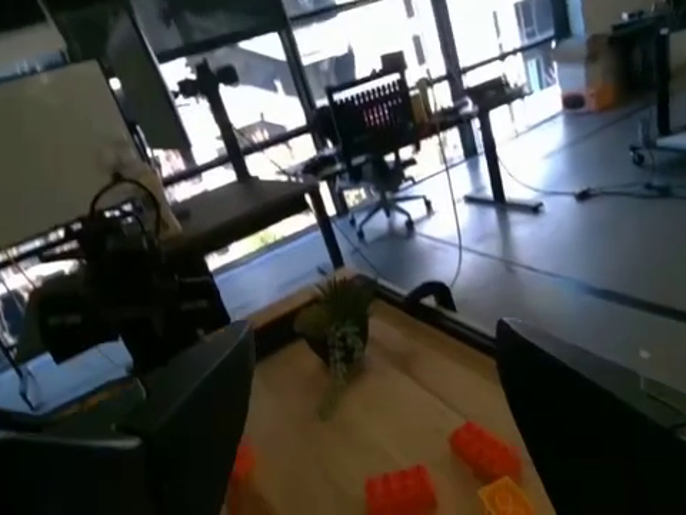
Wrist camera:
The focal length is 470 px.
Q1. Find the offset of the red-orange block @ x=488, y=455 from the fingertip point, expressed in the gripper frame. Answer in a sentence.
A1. That's 0.132 m right, 0.272 m down and 0.248 m forward.

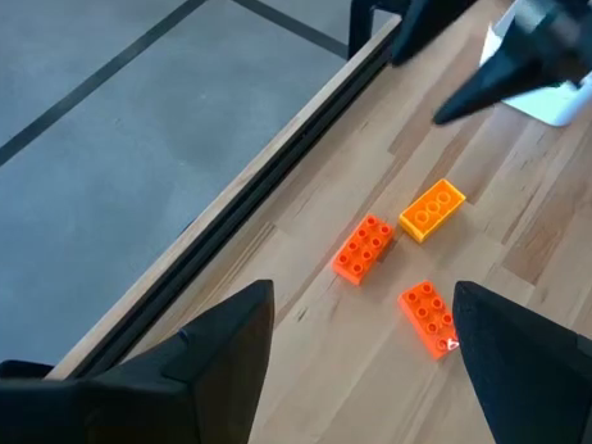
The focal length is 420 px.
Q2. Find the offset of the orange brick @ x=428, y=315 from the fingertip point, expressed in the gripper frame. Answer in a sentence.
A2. That's 0.074 m right, 0.143 m down and 0.226 m forward.

